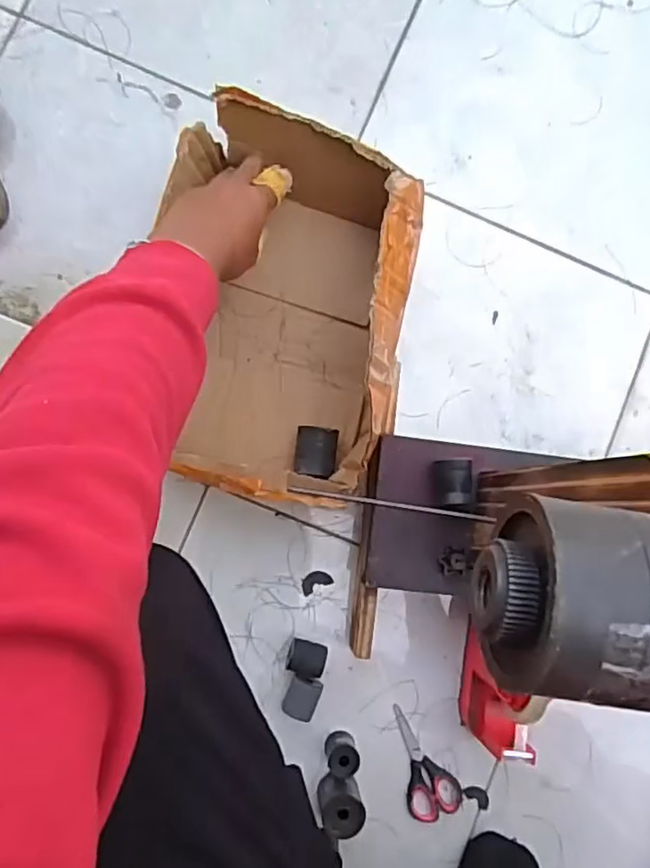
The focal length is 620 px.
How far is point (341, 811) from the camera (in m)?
0.600
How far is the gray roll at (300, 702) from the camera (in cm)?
64.9
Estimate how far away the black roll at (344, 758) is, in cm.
63.5
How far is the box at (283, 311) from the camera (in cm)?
61.3
